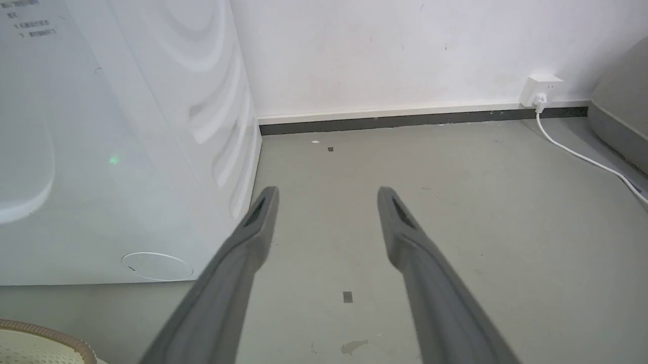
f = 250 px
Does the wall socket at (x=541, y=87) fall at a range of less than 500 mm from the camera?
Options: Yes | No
No
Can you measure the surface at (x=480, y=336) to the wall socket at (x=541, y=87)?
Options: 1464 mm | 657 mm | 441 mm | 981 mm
981 mm
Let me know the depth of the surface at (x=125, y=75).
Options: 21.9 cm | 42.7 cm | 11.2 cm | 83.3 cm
21.9 cm
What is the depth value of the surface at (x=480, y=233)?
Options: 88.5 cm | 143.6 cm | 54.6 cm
54.6 cm
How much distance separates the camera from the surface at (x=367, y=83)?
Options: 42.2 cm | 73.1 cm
73.1 cm
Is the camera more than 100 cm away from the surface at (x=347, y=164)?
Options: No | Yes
No
